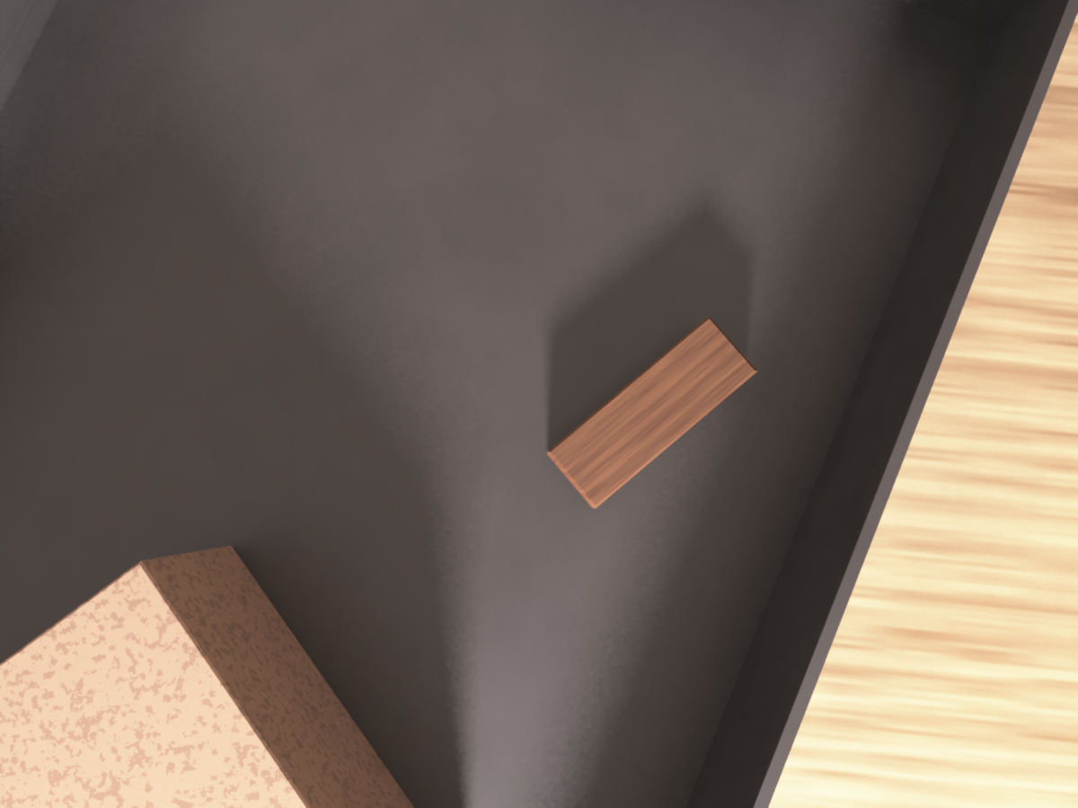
In the real scene, the block at (651, 412) and pixel (615, 267) are separated by 7.1 cm, point to point.
In the real scene, pixel (330, 127) and pixel (54, 619) are separated by 24.0 cm, point to point.
In the real scene, pixel (185, 90) and pixel (435, 260) are separated by 13.6 cm, point to point.
In the real scene, pixel (1050, 107) and pixel (261, 17) are separated by 35.3 cm, point to point.
The range from the camera to the block at (651, 412) is 34.0 cm.
